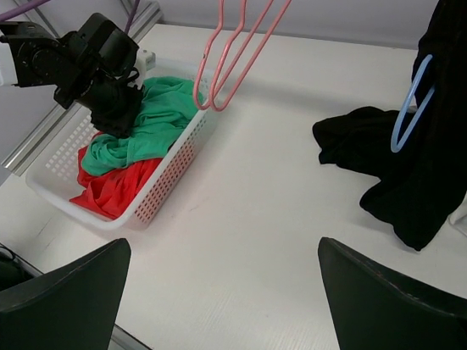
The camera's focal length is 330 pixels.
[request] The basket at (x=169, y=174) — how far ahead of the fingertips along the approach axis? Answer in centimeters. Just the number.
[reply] 32.4
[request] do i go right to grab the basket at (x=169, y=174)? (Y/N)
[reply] N
